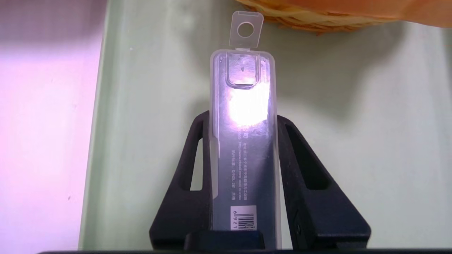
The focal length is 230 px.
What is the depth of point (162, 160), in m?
0.161
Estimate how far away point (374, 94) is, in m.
0.171
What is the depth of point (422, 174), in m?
0.161
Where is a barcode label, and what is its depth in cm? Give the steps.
Pixel: (243, 218)
Opposite edges: (230, 217), (256, 217)
Size in the image = 256 − 230 = 26 px
Physical size ≈ 1.4 cm
Distance from the camera = focal length × physical size ÷ size in the image = 230 × 1.4 ÷ 26 = 12.4 cm
